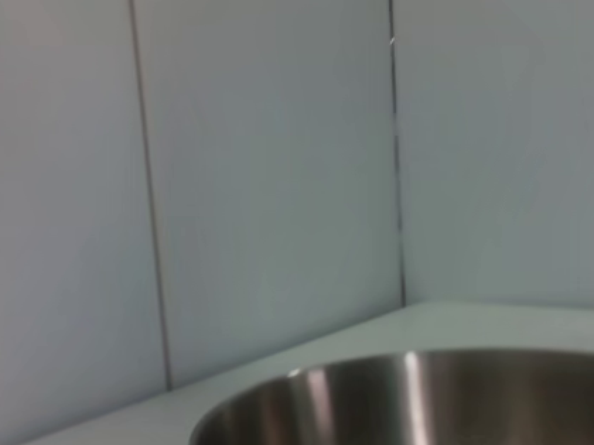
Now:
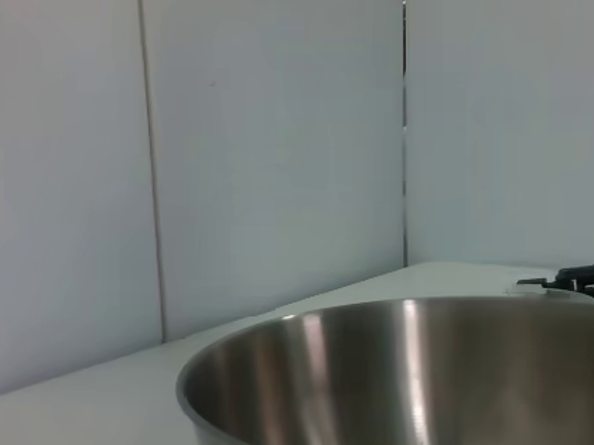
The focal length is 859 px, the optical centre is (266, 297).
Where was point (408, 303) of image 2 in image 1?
[409, 355]
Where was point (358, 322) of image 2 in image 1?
[361, 376]
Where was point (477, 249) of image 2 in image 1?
[473, 287]
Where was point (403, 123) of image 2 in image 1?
[397, 166]
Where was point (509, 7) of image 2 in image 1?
[497, 53]
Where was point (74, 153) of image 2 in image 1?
[77, 209]
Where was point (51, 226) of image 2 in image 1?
[56, 281]
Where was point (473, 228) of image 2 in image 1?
[469, 267]
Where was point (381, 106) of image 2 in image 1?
[374, 151]
